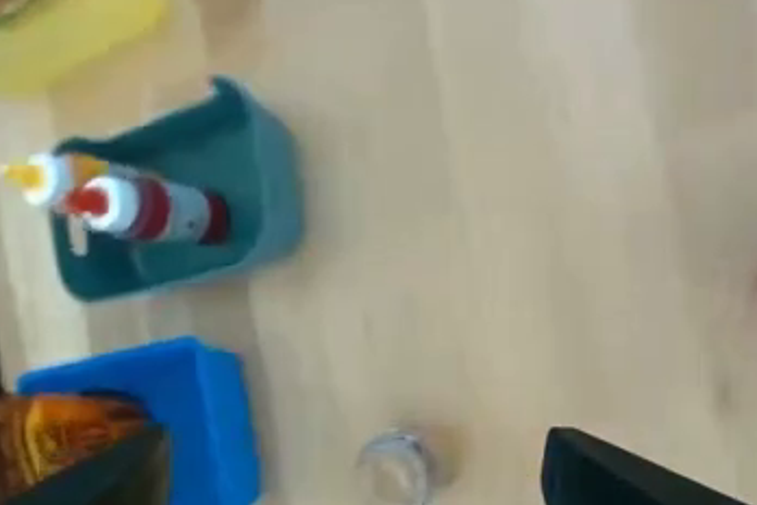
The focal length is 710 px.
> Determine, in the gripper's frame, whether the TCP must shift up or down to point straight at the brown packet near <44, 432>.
Shift down.
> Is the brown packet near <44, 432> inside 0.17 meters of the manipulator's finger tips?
no
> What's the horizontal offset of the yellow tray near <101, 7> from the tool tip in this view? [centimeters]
13.5 centimeters to the left, approximately.
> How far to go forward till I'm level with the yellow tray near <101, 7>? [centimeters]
40.8 centimeters.
